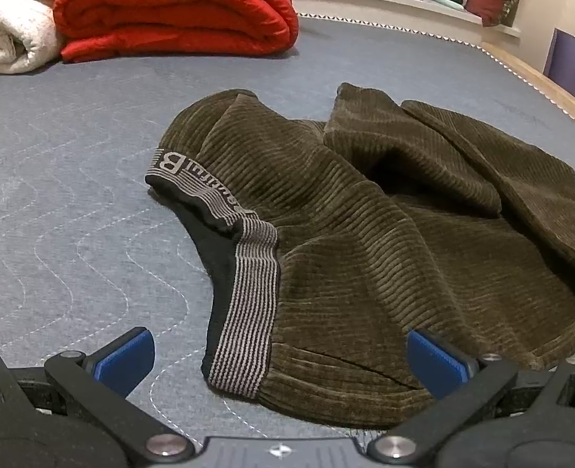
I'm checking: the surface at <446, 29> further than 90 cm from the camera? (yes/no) yes
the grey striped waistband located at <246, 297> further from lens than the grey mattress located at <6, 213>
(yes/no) no
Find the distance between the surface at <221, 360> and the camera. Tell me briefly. Somewhere near 26.2 cm.
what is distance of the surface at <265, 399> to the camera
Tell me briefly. Roughly 25.7 cm.
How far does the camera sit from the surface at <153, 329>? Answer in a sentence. That's 30.1 cm.
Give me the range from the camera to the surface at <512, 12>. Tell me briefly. Approximately 124.9 cm.
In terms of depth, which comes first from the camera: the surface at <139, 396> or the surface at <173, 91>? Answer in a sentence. Pretty sure it's the surface at <139, 396>.
